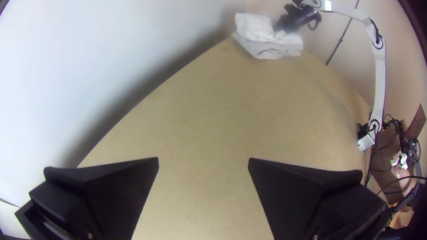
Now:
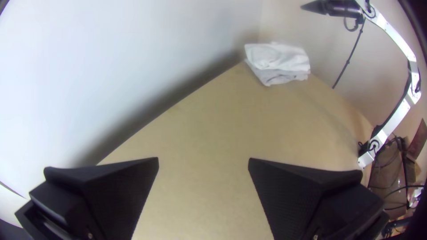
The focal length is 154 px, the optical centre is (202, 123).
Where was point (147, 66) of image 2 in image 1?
[125, 49]
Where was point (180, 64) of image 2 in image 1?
[161, 44]
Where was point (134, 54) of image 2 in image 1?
[110, 38]
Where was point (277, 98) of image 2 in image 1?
[270, 74]
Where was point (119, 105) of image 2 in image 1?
[100, 94]
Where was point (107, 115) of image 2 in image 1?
[88, 108]
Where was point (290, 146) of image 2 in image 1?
[286, 128]
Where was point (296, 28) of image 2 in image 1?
[286, 3]
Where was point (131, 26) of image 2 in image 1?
[104, 8]
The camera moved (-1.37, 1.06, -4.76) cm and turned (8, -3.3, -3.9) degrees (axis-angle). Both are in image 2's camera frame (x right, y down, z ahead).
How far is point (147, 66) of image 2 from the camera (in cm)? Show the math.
Same point in image 1: (125, 49)
Lens distortion: too large to triangulate
Depth by eye: about 53.8 cm
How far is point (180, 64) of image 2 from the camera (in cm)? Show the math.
Same point in image 1: (161, 44)
Lens distortion: too large to triangulate
Depth by eye: about 65.2 cm
